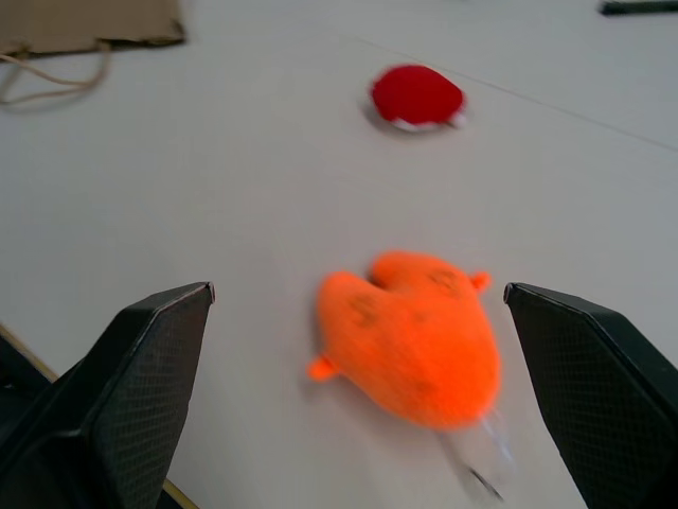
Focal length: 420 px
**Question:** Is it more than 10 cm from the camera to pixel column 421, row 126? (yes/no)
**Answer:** Yes.

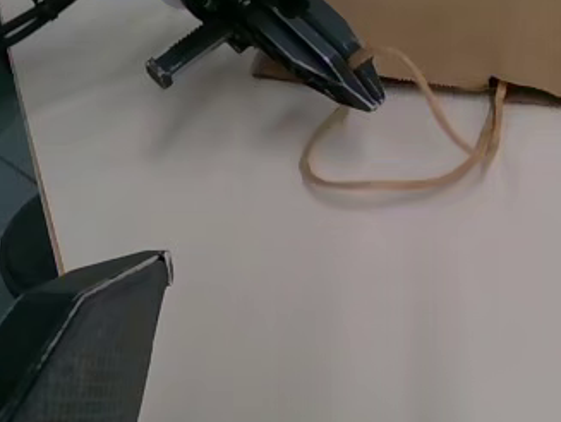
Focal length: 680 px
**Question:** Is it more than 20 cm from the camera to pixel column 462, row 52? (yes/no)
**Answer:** Yes.

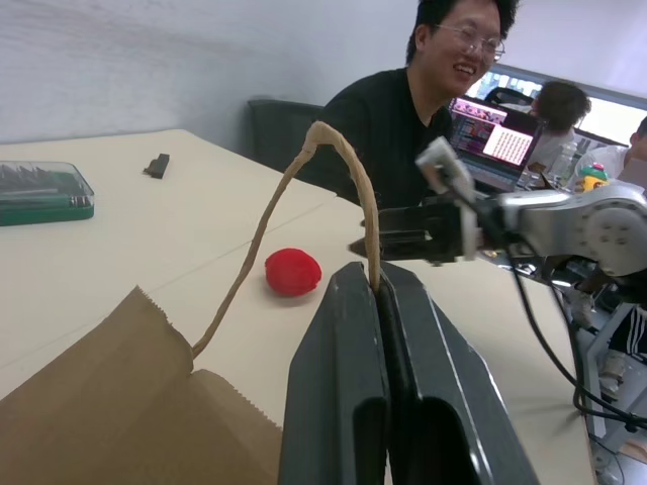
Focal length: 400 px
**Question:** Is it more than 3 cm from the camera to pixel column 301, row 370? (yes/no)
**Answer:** Yes.

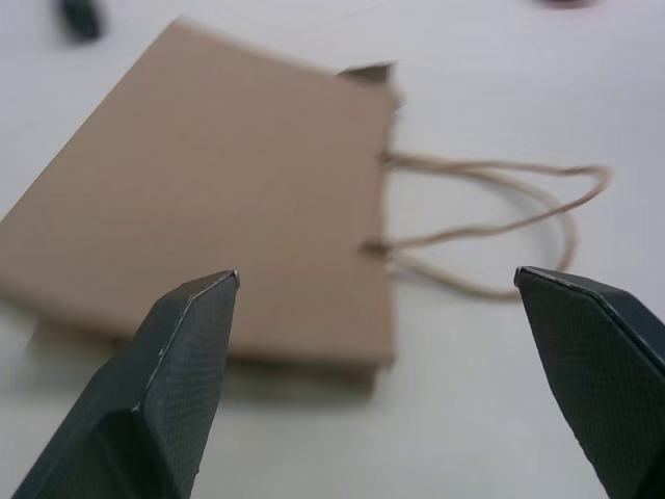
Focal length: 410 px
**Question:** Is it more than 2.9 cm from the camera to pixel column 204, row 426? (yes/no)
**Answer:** Yes.

